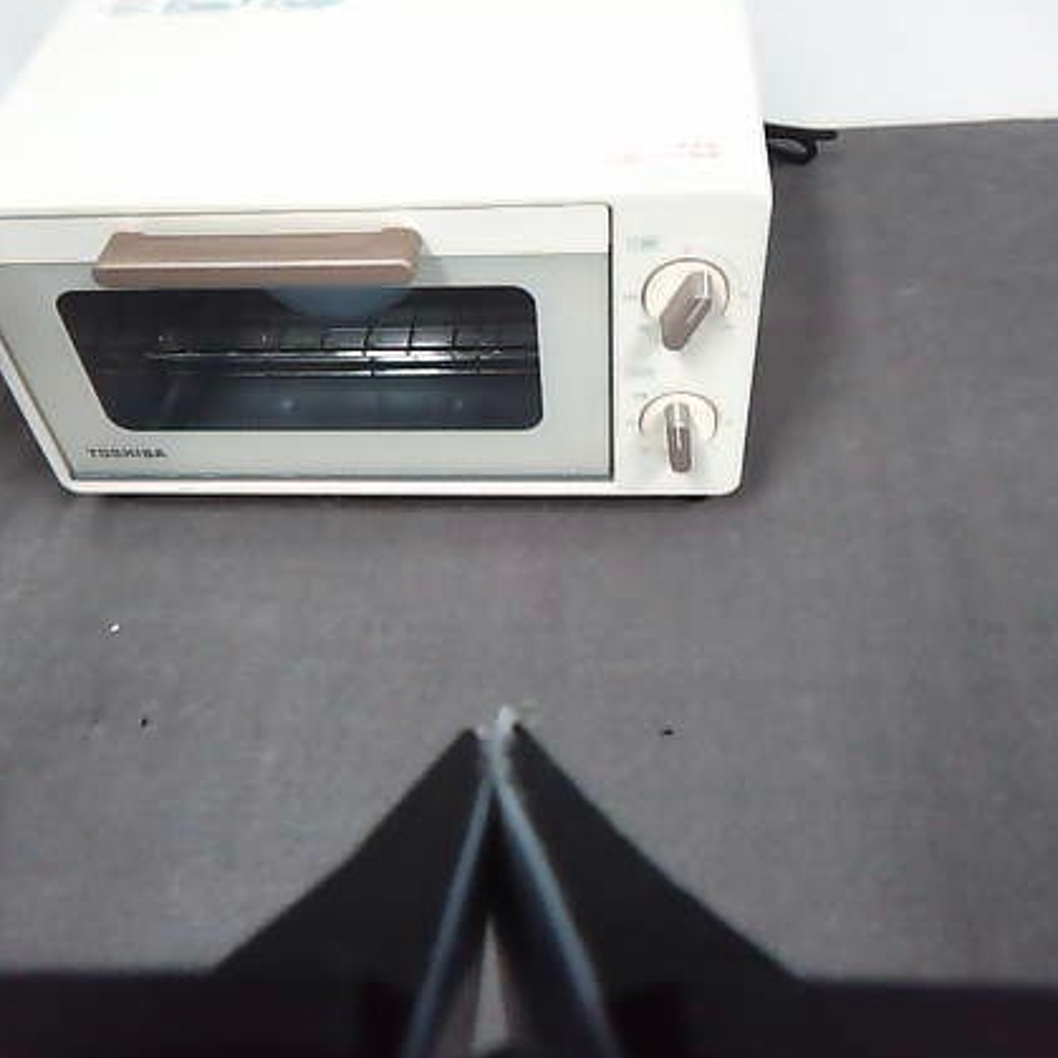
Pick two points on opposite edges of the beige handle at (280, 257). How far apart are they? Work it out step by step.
Real span ~ 13.3 cm
Endpoints: (96, 261), (417, 255)
Span in the image = sqrt((417 - 96)**2 + (261 - 255)**2) = 321 px
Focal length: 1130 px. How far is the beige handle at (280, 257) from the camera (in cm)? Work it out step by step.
Depth = focal length * real span / span in the image = 1130 * 13.3 / 321 = 46.8 cm
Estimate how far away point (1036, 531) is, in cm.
59.0
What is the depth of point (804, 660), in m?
0.547
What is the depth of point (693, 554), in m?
0.595
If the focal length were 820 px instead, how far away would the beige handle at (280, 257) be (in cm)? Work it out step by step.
Depth = focal length * real span / span in the image = 820 * 13.3 / 321 = 34.0 cm
